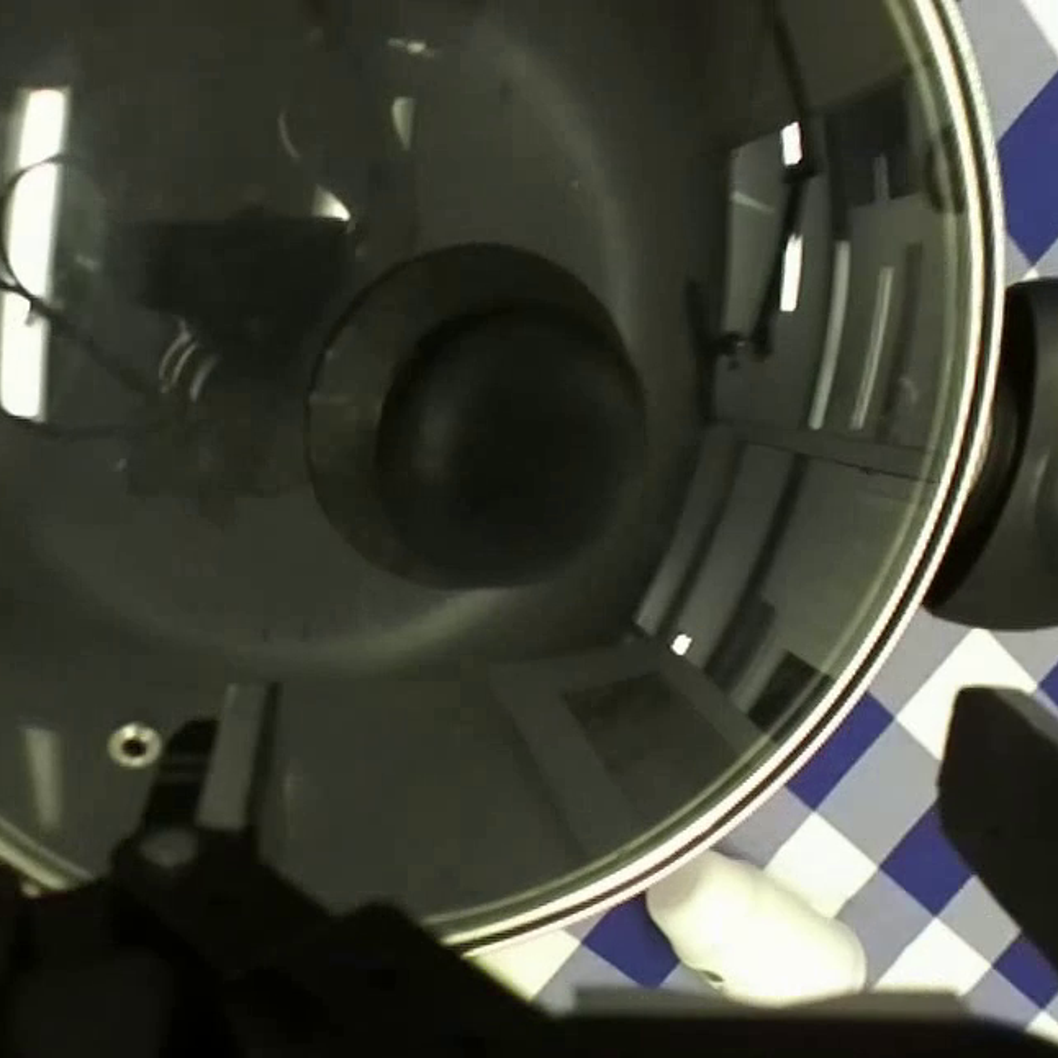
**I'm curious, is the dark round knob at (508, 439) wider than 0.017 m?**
yes

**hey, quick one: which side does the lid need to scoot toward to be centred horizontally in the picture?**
right

